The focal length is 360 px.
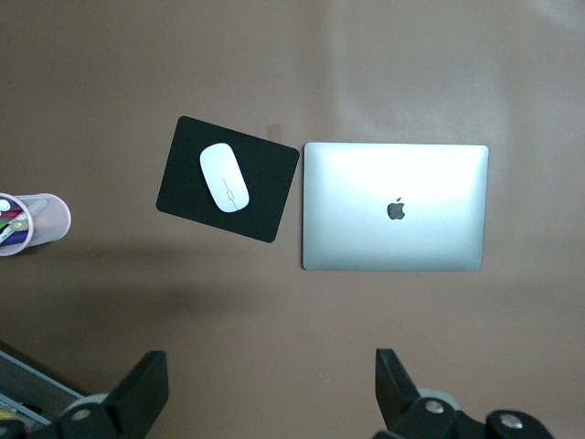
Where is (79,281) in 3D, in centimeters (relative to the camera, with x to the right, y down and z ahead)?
(-36.9, 9.9, 60.0)

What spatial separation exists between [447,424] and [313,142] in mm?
519

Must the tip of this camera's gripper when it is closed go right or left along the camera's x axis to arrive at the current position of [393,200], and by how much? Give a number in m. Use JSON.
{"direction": "right", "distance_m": 0.172}

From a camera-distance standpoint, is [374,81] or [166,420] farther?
[166,420]

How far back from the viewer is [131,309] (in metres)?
0.606

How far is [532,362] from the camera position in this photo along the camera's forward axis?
0.618 meters

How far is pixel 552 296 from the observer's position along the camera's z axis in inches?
23.88

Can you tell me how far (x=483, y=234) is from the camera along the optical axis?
1.938ft

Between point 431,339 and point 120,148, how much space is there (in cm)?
61.9

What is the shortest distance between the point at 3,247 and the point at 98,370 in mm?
260

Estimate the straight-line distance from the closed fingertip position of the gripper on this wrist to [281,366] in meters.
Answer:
0.490

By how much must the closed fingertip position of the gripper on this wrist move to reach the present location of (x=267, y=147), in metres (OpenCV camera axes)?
(-0.035, -0.186, 0.414)

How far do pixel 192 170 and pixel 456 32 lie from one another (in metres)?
0.481

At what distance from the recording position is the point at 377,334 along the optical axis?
2.009ft

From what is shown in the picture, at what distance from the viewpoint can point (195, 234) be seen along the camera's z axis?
59.4 cm

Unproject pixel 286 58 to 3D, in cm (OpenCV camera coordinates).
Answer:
(-1.4, -26.5, 56.5)

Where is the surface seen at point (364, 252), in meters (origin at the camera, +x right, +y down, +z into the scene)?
(0.115, 0.049, 0.592)

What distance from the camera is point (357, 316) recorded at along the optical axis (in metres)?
0.609

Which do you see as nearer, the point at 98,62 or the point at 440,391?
the point at 98,62

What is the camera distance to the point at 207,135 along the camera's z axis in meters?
0.576

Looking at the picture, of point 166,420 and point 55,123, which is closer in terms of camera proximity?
point 55,123

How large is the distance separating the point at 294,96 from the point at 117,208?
347mm

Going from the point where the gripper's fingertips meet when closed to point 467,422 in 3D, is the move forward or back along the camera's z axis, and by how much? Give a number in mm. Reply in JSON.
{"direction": "back", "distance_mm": 61}

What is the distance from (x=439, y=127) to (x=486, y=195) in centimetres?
13.9

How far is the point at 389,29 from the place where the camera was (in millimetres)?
561
